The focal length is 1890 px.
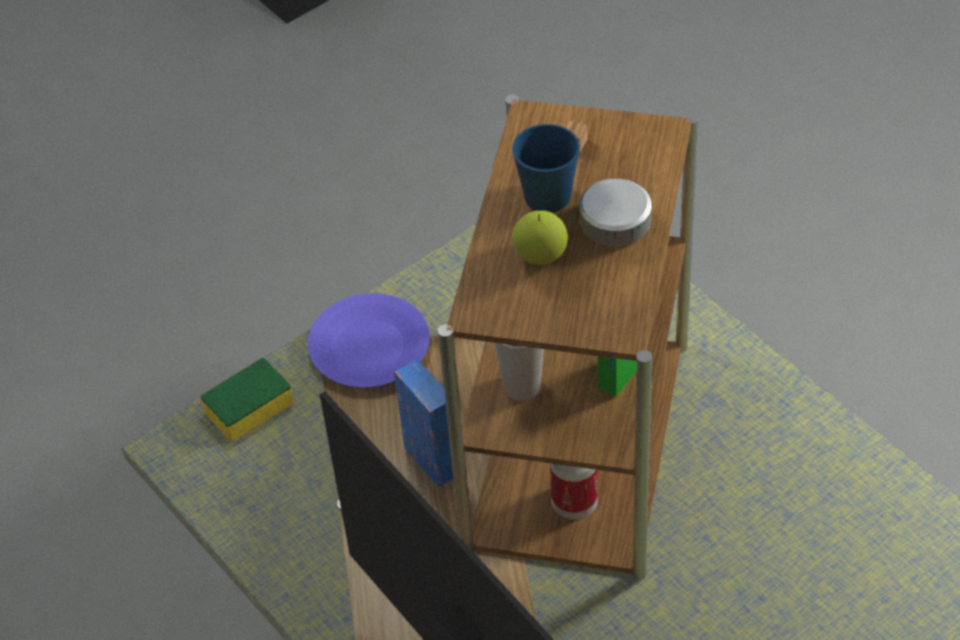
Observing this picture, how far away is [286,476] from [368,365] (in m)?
0.217

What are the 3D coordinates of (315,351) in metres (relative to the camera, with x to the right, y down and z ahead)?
(-0.237, 0.045, 2.729)

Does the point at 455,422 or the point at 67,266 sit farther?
the point at 67,266

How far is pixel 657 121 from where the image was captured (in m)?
2.377

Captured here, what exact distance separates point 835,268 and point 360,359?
49.75 inches

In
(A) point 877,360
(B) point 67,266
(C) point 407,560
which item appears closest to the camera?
(C) point 407,560

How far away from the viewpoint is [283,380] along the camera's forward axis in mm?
2668

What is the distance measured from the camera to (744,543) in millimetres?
2500

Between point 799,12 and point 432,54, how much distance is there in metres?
0.806

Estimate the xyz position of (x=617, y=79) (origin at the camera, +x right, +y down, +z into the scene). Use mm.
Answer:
(292, -511, 4025)

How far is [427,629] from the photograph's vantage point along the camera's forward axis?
2.281 m

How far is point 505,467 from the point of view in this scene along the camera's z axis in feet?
8.482

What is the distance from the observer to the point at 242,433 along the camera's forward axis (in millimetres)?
2654

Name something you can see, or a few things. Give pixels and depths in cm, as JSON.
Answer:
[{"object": "box", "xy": [424, 420], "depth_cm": 249.1}, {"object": "can", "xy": [615, 212], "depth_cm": 223.0}]

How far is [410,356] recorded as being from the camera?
8.926 feet

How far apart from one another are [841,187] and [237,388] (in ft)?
5.210

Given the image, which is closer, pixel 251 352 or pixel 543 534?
pixel 543 534

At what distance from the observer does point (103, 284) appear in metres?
3.719
